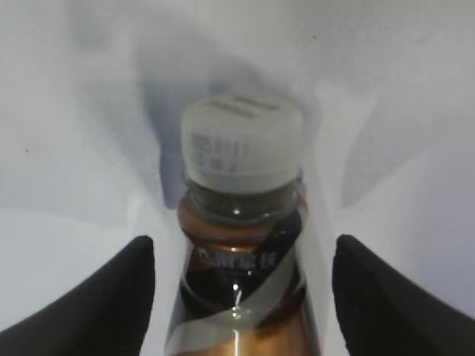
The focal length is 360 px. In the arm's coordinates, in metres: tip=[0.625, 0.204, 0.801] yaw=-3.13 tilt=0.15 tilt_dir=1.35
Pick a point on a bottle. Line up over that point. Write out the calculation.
Bottle: at (242, 289)
Going straight down, the gripper lands at: (244, 262)
Error right in the picture ≈ 0.000 m
Error up in the picture ≈ 0.011 m (as if seen from straight overhead; perspective puts the point's pixel below the landing spot)
Picture right, in the arm's axes = (cos(yaw), sin(yaw)) = (cos(-3.13), sin(-3.13)) = (-1.000, -0.012)
Picture up, in the arm's axes = (-sin(yaw), cos(yaw)) = (0.012, -1.000)
Move = error right · picture right + error up · picture up = 0.000 · (-1.000, -0.012) + 0.011 · (0.012, -1.000) = (0.000, -0.011) m
New position = tip + move = (0.625, 0.204) + (0.000, -0.011) = (0.625, 0.193) m
Length of the move = √(0.000² + (-0.011)²) = 0.011 m
Lined up already (within 0.02 m)? 0.011 < 0.02, so yes
